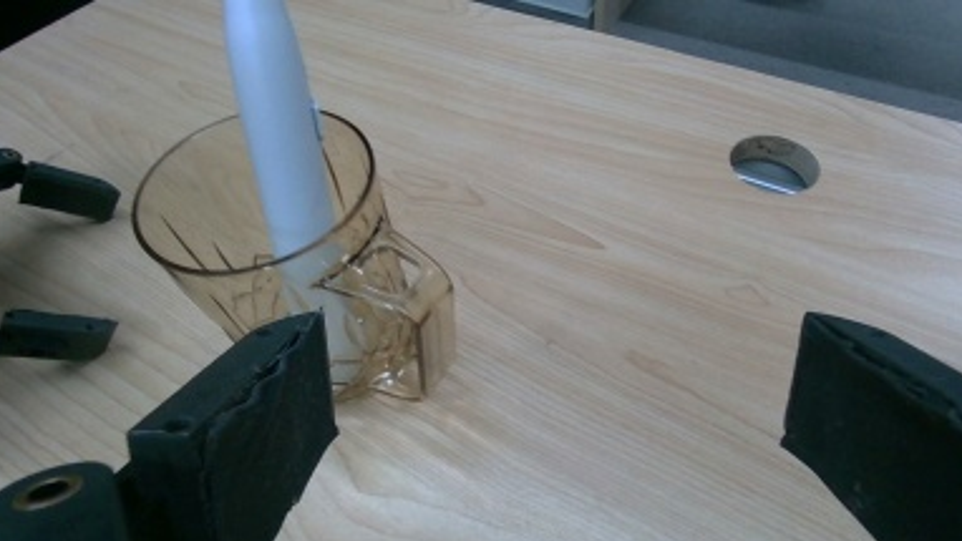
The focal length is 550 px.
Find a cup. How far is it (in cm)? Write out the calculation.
Position in the image: (379, 285)
Edges: (230, 336), (381, 192)
Size in the image = √((381 − 230)² + (336 − 192)²) = 209 px
Actual size ≈ 7.1 cm
Distance from the camera = focal length × actual size / size in the image = 550 × 7.1 / 209 = 18.7 cm
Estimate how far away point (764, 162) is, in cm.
32.7
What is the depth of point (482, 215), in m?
0.300
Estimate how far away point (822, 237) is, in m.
0.282
